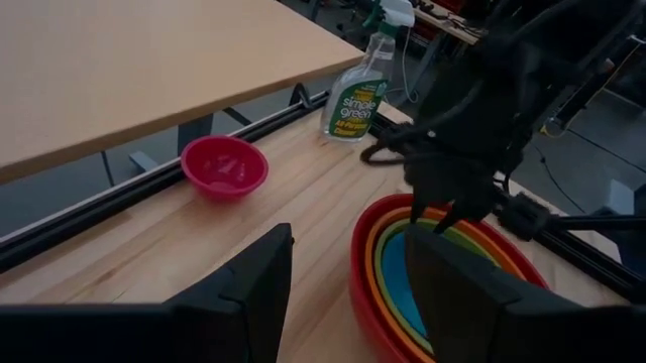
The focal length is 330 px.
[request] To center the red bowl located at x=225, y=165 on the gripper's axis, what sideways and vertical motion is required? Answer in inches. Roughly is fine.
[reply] Go 7 inches left and 4 inches down.
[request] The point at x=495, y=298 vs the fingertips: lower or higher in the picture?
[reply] In the picture, the point at x=495, y=298 appears lower than the fingertips.
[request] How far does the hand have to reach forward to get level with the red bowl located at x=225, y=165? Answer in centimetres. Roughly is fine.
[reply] 39 centimetres along the approach axis.
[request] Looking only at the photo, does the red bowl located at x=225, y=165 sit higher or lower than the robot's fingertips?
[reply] The red bowl located at x=225, y=165 is higher in the photo.
